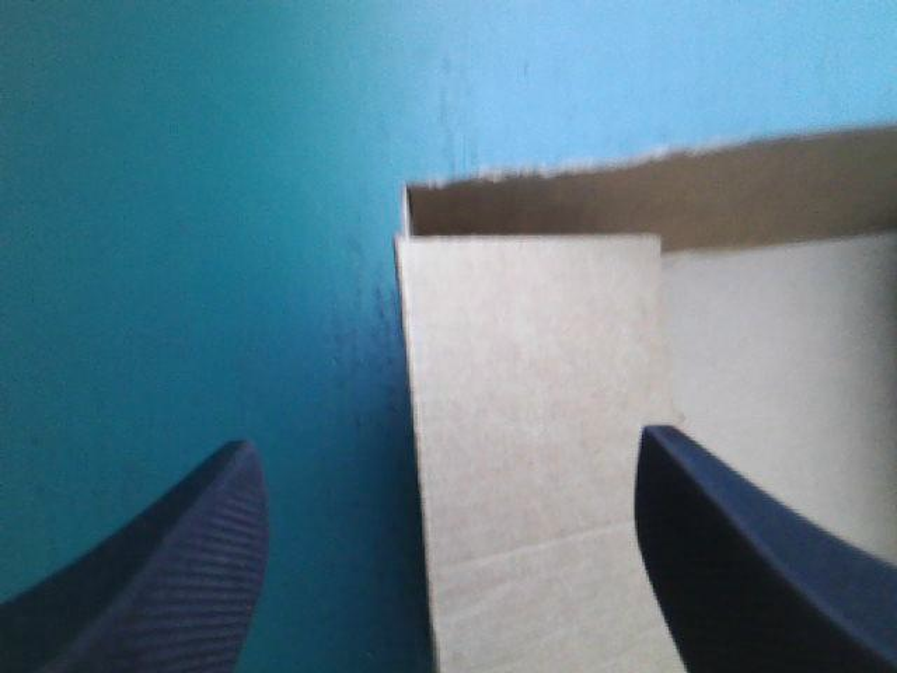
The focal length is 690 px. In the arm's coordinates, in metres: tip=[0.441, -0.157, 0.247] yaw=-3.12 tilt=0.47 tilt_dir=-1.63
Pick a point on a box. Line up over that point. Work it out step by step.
Box: pixel (705, 290)
Going straight down, the gripper lands at: (431, 417)
Gap right in the image: about 0.123 m
Gap up in the image: about 0.051 m
Image right, in the arm's axes = (cos(yaw), sin(yaw)) = (cos(-3.12), sin(-3.12)) = (-1.000, -0.022)
Image up, in the arm's axes = (-sin(yaw), cos(yaw)) = (0.022, -1.000)
Move = gap right * image right + gap up * image up = 0.123 * (-1.000, -0.022) + 0.051 * (0.022, -1.000) = (-0.122, -0.054) m
Target = tip + move = (0.441, -0.157) + (-0.122, -0.054) = (0.319, -0.211) m
Distance to move = sqrt((-0.122)^2 + (-0.054)^2) = 0.133 m
Already lined up (within 0.02 m)? 0.133 >= 0.02, so no
